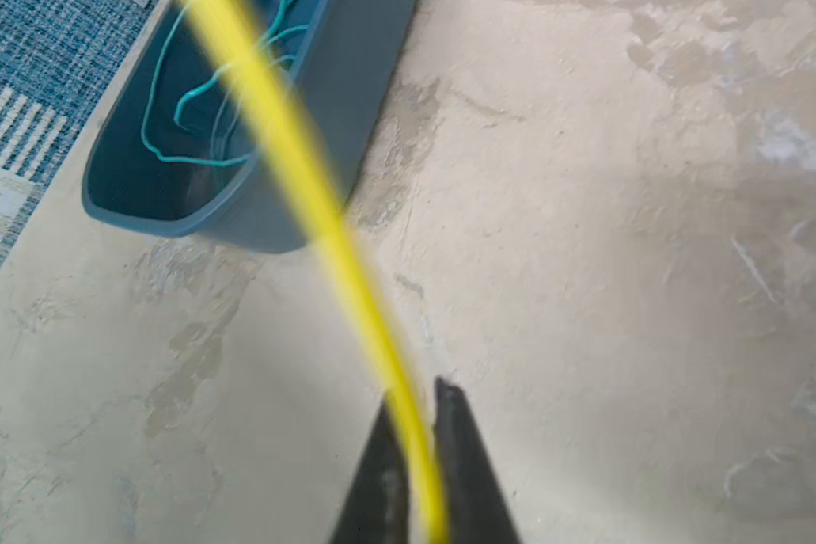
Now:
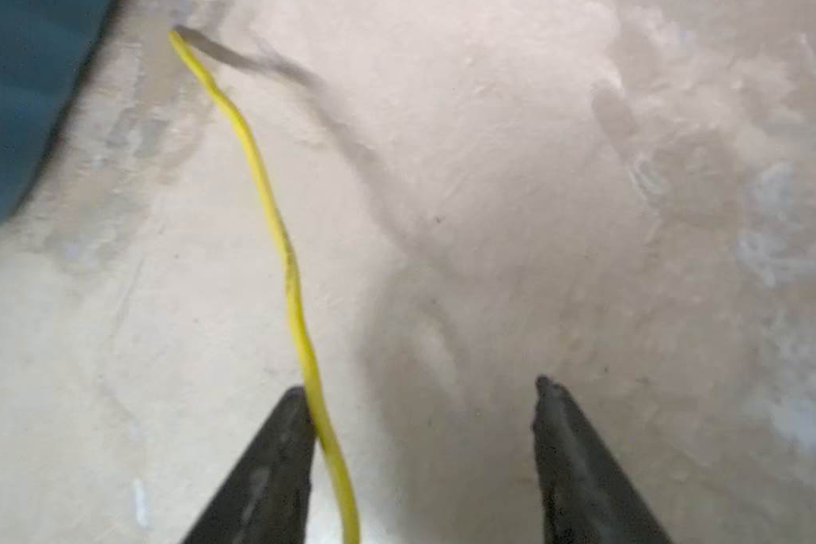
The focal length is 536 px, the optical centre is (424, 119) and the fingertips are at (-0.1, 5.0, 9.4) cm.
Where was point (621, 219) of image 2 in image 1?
[655, 96]
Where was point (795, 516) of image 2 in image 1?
[788, 194]
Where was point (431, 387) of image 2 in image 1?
[576, 207]
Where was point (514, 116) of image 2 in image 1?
[590, 74]
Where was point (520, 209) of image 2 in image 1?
[602, 112]
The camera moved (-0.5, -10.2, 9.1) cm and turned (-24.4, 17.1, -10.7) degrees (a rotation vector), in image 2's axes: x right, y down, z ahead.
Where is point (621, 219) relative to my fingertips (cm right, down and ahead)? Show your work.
Match in image 1: (655, 96)
Lens distortion: small
With the camera's turn undone = (655, 96) rotated by (24.4, -17.1, 10.7) degrees = (516, -108)
Disparity in y = -108 - 219 = -327 px
Pixels from centre = -108 - 119 = -227 px
Depth = (focal length × move down - pixels from centre × move ahead) / disparity = (536 × (-10.2) - (-227) × 9.1) / (-327) = (-5467.2 - (-2065.7)) / (-327) = -3401.5 / (-327) = 10.4 cm
Right of the camera = (x - centre x) × depth / focal length = (621 - 424) × 10.4 / 536 = 3.8 cm
Down from the camera = (y - centre y) × depth / focal length = (219 - 119) × 10.4 / 536 = 1.9 cm
Offset = (right, down, depth) - fingertips = (3.8, 1.9, 10.4) - (-0.1, 5.0, 9.4) = (3.9, -3.1, 1.0) cm
Is that point where the fingertips would close? no
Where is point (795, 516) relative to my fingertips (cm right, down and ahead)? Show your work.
Match in image 1: (788, 194)
Lens distortion: small
With the camera's turn undone = (788, 194) rotated by (24.4, -17.1, 10.7) degrees = (593, 12)
Disparity in y = 12 - 516 = -504 px
Pixels from centre = 12 - 119 = -107 px
Depth = (focal length × move down - pixels from centre × move ahead) / disparity = (536 × (-10.2) - (-107) × 9.1) / (-504) = (-5467.2 - (-973.7)) / (-504) = -4493.5 / (-504) = 8.9 cm
Right of the camera ≈ 6.2 cm
Down from the camera ≈ 6.2 cm
Offset = (right, down, depth) - fingertips = (6.2, 6.2, 8.9) - (-0.1, 5.0, 9.4) = (6.3, 1.2, -0.5) cm
Is that point where the fingertips would close? no
